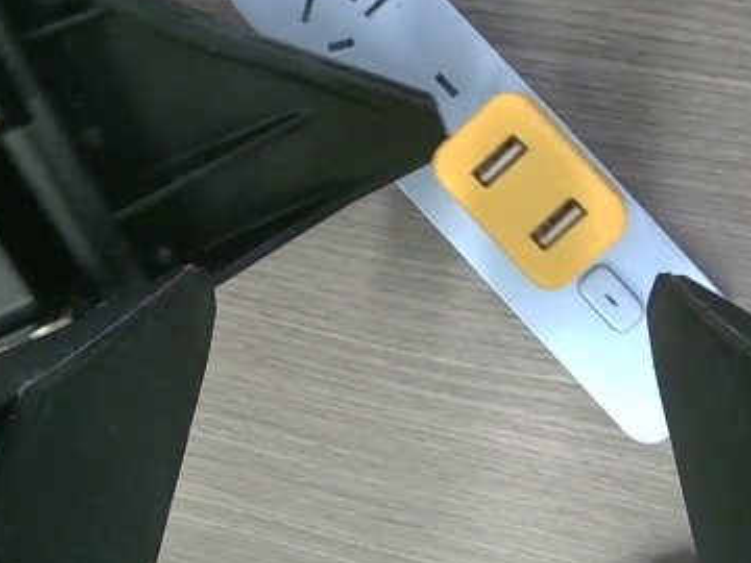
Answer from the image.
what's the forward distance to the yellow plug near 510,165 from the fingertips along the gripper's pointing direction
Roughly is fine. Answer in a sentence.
The forward offset of the yellow plug near 510,165 from the gripper's fingertips along the gripper's pointing direction is 3 cm.
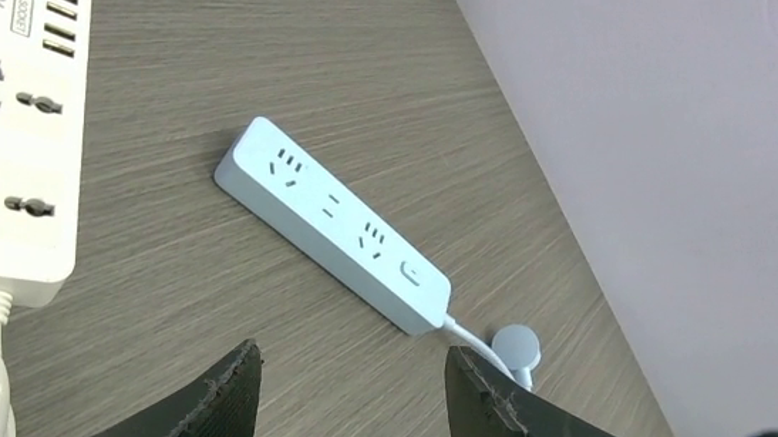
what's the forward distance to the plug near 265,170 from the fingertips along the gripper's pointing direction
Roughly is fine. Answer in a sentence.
The forward offset of the plug near 265,170 from the gripper's fingertips along the gripper's pointing direction is 17 cm.
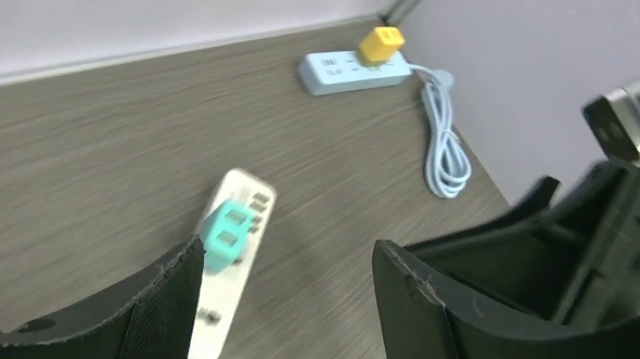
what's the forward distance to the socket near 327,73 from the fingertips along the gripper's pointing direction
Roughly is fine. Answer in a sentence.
The forward offset of the socket near 327,73 from the gripper's fingertips along the gripper's pointing direction is 34 cm.
